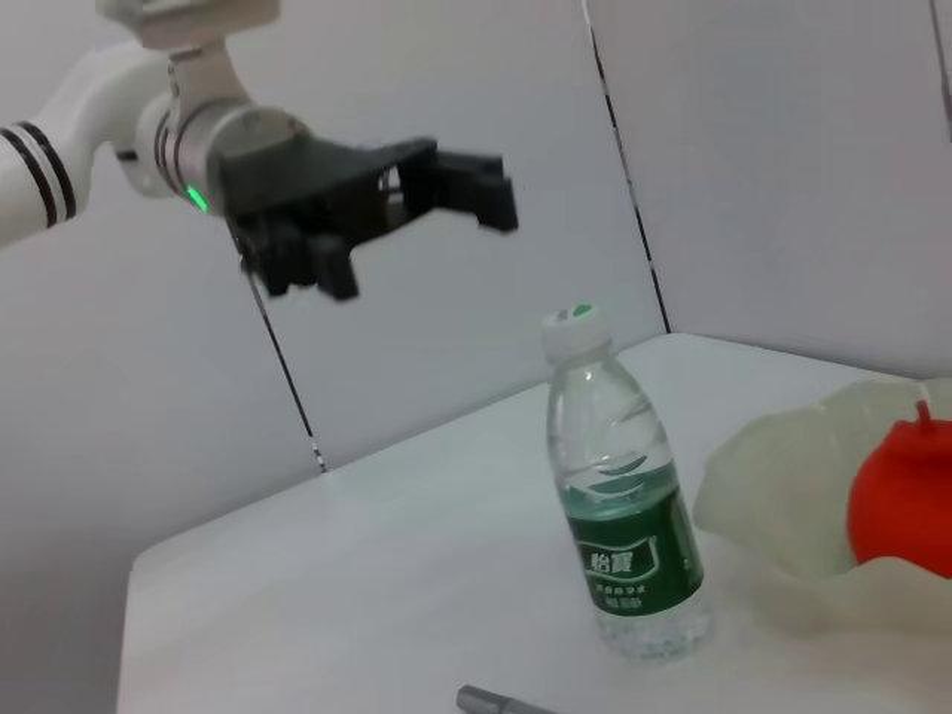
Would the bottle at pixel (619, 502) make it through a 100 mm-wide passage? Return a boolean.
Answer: true
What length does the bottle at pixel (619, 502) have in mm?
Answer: 181 mm
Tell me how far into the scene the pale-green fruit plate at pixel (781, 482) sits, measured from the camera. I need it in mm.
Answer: 522 mm
